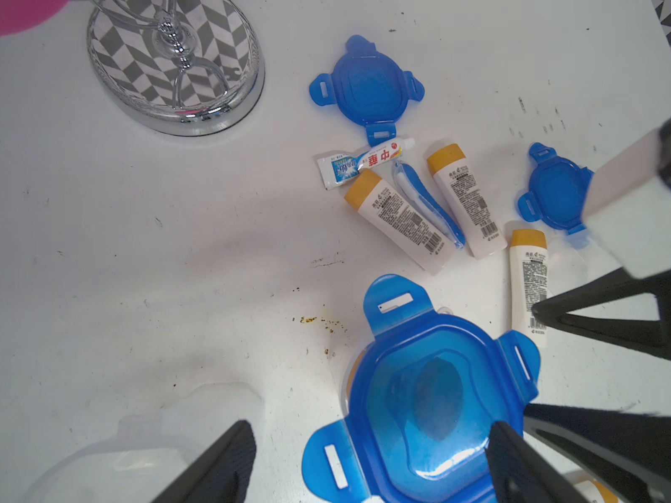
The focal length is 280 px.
lens-to-spot at pixel (379,429) distance	122mm
depth to the spot at pixel (208,335)	255mm
sensor-to-spot at pixel (190,211) distance	278mm
range to the spot at pixel (665,163)	63mm
